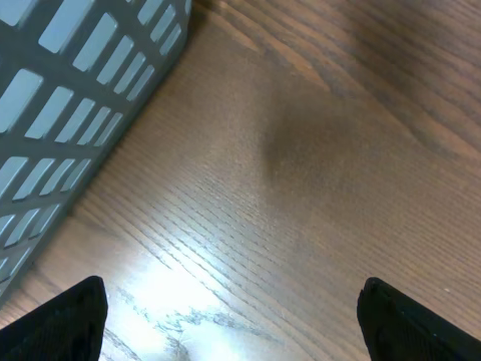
lateral correction for the grey basket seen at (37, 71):
Left by 7.0 cm
Cam-frame gripper up/down to face the grey basket:
Up
forward reach from fingertips to the grey basket:
5.4 cm
